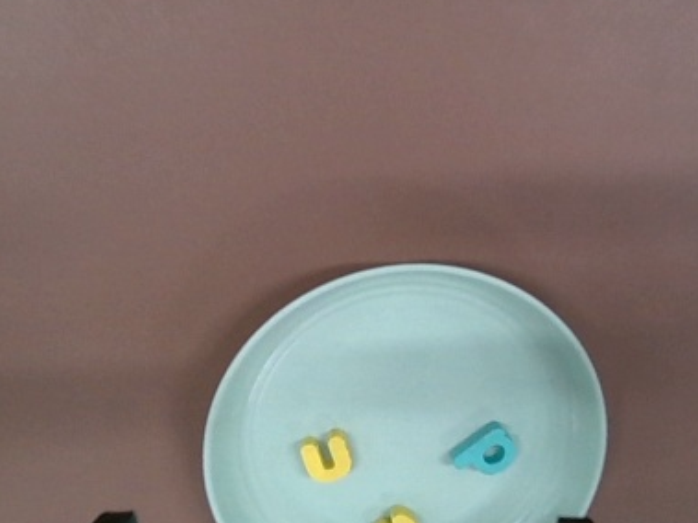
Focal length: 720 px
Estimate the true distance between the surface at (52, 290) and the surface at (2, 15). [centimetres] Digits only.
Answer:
12
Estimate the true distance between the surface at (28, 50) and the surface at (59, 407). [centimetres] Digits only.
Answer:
17
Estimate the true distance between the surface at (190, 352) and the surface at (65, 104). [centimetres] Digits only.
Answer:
13
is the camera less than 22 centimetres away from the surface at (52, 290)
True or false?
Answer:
False.
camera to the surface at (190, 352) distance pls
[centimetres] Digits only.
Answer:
35
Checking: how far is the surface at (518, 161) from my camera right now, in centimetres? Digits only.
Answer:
33
